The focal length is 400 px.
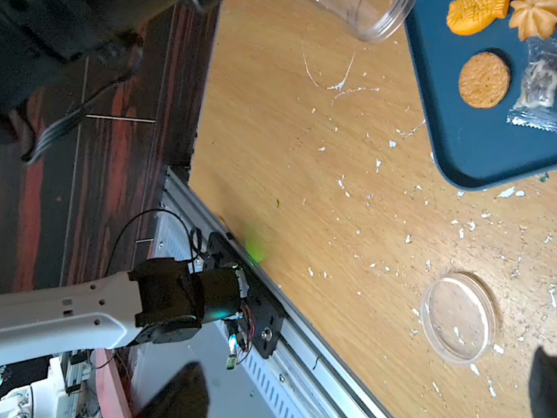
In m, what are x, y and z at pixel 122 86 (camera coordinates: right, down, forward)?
(-0.249, -0.193, 0.712)

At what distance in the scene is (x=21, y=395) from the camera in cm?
137.5

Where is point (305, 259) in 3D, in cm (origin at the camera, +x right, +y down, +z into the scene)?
(3.7, 5.4, 49.1)

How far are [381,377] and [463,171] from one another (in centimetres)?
21.0

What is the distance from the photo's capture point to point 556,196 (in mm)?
252

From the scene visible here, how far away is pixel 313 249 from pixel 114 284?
0.216 metres

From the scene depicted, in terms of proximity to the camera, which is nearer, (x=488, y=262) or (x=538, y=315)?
(x=538, y=315)

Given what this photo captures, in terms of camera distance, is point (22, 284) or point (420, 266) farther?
point (22, 284)

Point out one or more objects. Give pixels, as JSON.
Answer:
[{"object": "clear lid", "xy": [459, 319]}, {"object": "small clear packet", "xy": [539, 84]}]

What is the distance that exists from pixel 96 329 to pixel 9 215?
1.193 ft

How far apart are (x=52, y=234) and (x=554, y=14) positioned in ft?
2.589

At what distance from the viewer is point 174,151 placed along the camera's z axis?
811 mm

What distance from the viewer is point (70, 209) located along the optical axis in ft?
2.521

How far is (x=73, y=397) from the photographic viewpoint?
1378 mm

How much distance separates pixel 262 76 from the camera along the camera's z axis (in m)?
0.552

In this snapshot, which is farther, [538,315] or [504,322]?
[504,322]

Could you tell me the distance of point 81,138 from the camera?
723mm

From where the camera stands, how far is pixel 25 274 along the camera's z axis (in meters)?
0.784
